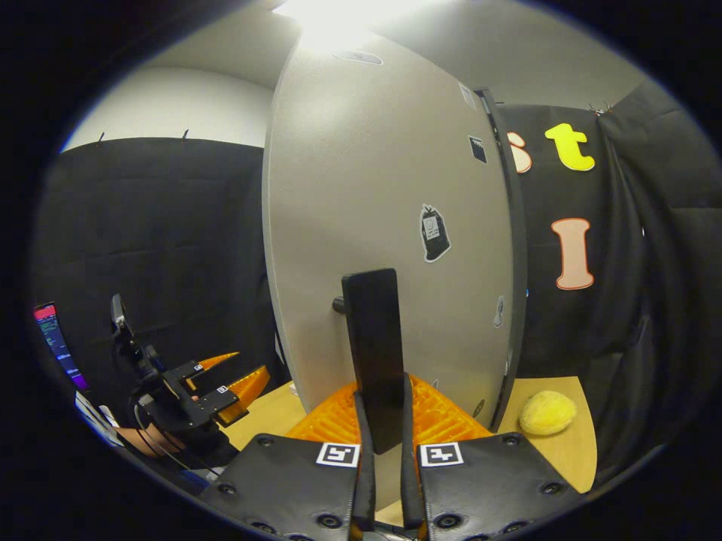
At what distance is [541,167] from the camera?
0.558m

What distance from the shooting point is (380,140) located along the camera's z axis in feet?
0.501

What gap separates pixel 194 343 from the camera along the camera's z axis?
65.1 cm

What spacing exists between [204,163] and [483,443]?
95.8cm

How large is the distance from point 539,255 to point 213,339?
114.7 centimetres

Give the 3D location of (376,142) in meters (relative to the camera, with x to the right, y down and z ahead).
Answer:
(0.009, -0.105, 0.151)

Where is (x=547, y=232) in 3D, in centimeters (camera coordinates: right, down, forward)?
(58.9, -14.4, 58.6)

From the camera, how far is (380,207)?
0.508ft

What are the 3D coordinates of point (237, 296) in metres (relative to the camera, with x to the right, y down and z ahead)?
(-0.435, 0.099, 0.757)

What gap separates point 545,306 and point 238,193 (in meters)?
1.131

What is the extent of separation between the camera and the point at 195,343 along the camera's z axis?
656 mm

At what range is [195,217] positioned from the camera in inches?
25.23

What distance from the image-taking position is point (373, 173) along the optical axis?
0.494 feet

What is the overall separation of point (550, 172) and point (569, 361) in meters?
0.761

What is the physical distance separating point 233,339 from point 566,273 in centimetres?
116.5

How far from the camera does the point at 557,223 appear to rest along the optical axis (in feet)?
1.841

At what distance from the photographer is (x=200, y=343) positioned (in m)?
0.667

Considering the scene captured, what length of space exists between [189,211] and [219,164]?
213 millimetres
